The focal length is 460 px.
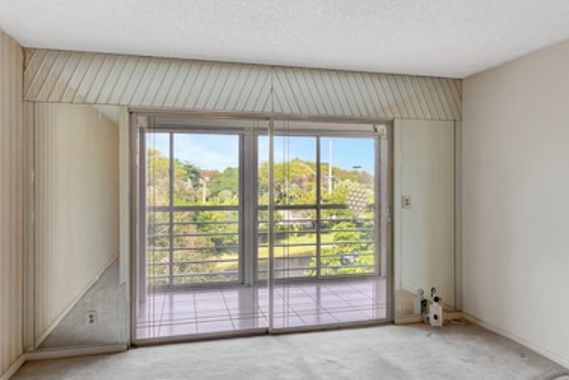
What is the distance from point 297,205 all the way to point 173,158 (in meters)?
1.22

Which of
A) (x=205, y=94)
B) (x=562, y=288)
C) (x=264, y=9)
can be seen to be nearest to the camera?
(x=264, y=9)

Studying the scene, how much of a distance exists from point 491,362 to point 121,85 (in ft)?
12.3

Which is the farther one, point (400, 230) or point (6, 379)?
point (400, 230)

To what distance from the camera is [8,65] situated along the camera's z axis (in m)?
3.49

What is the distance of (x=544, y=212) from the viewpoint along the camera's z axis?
357cm

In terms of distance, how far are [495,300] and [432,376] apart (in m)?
1.32

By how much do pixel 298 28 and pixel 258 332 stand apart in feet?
8.94

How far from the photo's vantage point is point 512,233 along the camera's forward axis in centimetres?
394

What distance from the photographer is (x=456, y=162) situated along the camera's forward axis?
15.4 ft

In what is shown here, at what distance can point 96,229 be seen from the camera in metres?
4.01

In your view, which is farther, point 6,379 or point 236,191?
point 236,191

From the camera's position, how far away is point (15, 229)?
11.8ft

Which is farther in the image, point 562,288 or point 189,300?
point 189,300

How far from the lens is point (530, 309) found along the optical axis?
3730 mm

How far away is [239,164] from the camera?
14.2ft

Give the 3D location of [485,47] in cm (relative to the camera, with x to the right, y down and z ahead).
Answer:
(160, -113, 355)

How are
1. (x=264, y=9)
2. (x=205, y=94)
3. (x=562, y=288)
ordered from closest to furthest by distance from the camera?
(x=264, y=9) < (x=562, y=288) < (x=205, y=94)

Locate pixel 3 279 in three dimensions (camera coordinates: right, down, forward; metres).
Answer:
(-1.97, 0.63, 3.38)

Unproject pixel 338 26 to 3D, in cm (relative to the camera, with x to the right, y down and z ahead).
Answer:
(37, -112, 312)

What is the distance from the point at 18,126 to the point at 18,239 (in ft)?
2.87

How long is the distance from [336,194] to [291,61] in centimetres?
134

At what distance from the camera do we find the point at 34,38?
3558 mm
